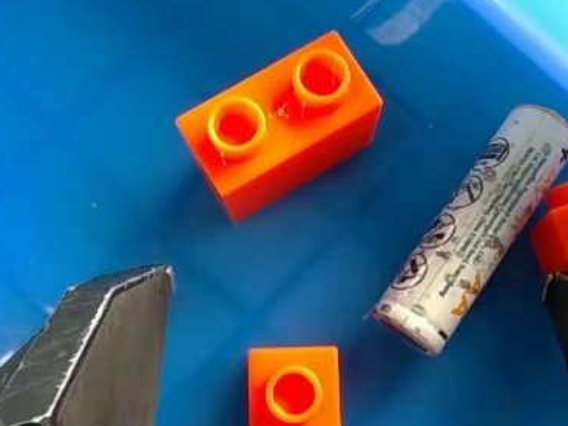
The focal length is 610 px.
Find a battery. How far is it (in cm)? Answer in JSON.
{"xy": [477, 229], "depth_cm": 10.2}
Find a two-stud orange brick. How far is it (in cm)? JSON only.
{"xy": [281, 121], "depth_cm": 9.9}
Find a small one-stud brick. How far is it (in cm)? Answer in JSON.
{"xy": [294, 395], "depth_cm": 9.9}
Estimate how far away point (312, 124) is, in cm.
9.9
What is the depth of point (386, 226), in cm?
11.4
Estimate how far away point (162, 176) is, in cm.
11.5
